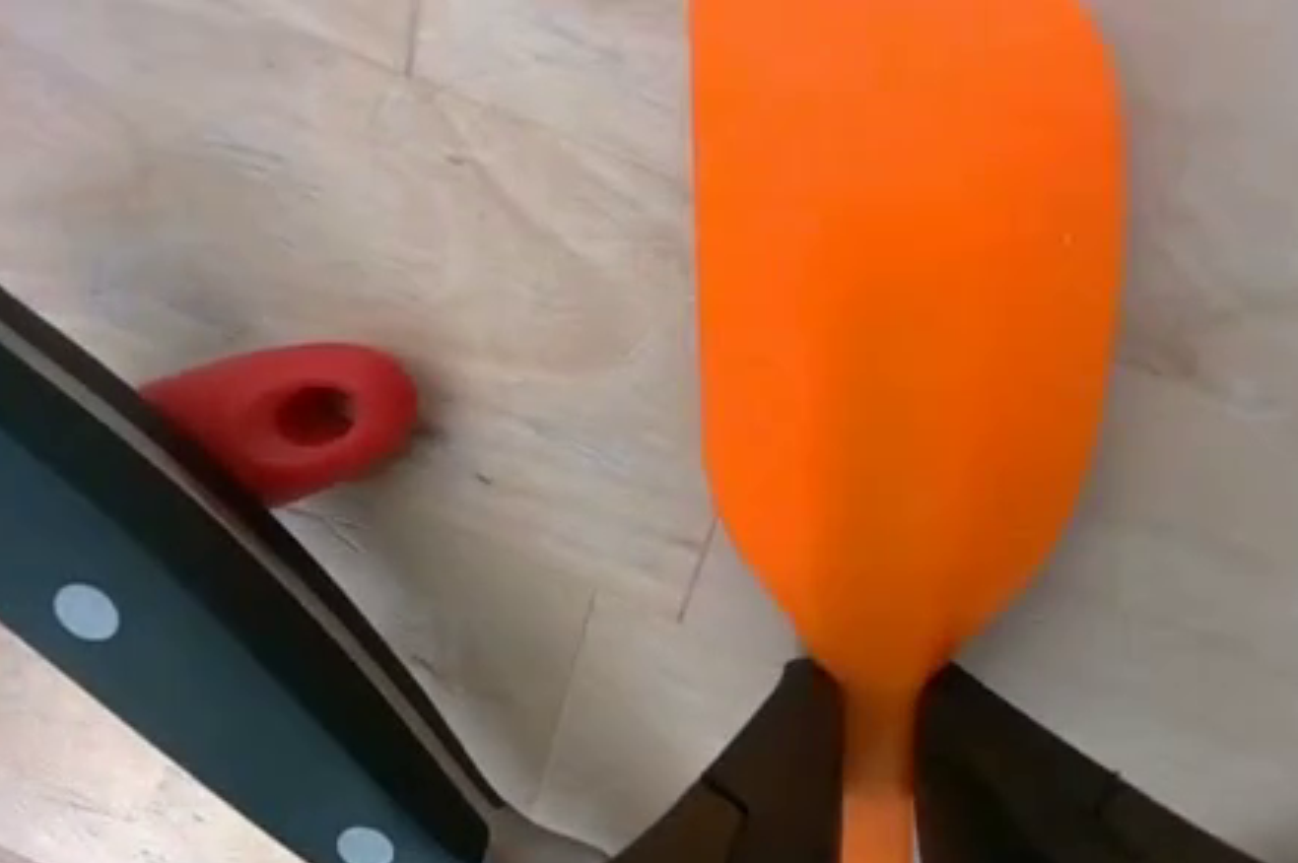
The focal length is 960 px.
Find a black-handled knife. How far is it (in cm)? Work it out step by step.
Location: (7, 456)
Edges: (66, 670), (232, 485)
Size in pixels = √((232 − 66)² + (670 − 485)²) = 249 px
Real size ≈ 2.1 cm
Depth = focal length × real size / size in pixels = 960 × 2.1 / 249 = 8.1 cm
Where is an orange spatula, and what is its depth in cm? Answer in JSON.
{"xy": [906, 119], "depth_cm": 7.5}
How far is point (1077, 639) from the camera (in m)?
0.088
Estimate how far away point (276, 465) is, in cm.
9.1
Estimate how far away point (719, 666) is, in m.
0.096
